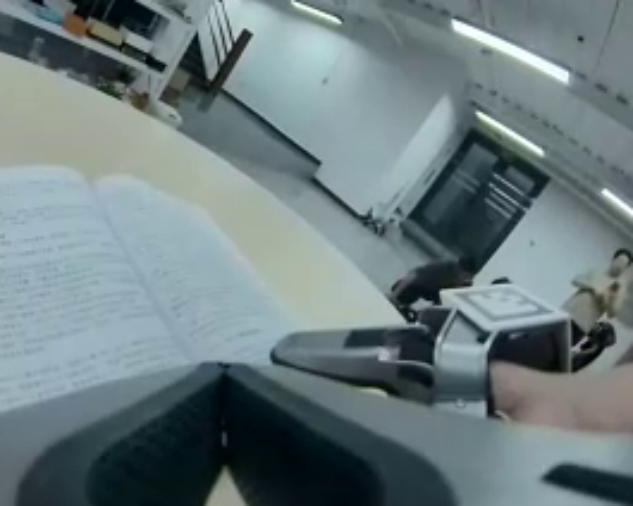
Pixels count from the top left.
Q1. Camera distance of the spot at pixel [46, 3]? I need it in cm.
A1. Approximately 151.0 centimeters

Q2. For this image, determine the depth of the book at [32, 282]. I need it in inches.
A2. Approximately 7.7 inches

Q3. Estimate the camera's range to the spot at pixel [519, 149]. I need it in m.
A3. Approximately 5.628 meters

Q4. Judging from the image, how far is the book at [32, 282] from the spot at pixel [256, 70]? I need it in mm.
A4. Approximately 6084 millimeters

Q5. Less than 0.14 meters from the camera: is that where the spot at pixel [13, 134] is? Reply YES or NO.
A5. NO

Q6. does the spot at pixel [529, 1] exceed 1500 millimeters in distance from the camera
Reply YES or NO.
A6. YES

